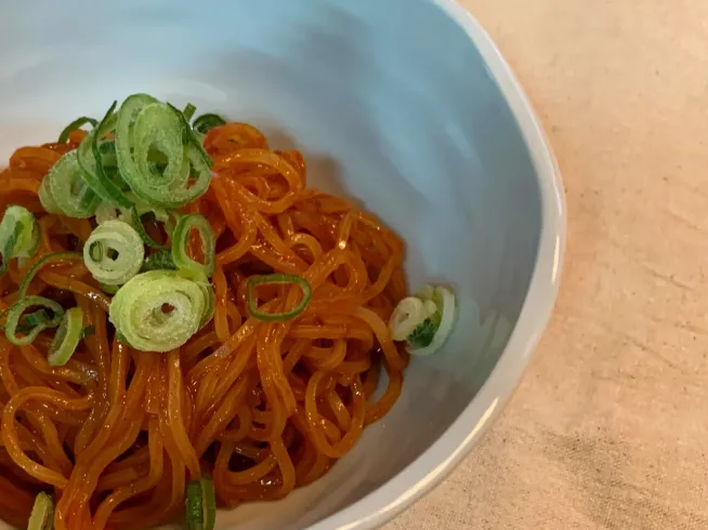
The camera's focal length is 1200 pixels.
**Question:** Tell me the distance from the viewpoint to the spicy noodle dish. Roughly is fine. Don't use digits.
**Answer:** Two hundred fifty-four millimetres

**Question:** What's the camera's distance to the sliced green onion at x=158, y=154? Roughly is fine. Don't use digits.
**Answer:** Two hundred fifty-nine millimetres

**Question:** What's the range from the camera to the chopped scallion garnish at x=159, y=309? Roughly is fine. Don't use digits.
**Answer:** Two hundred fifty-five millimetres

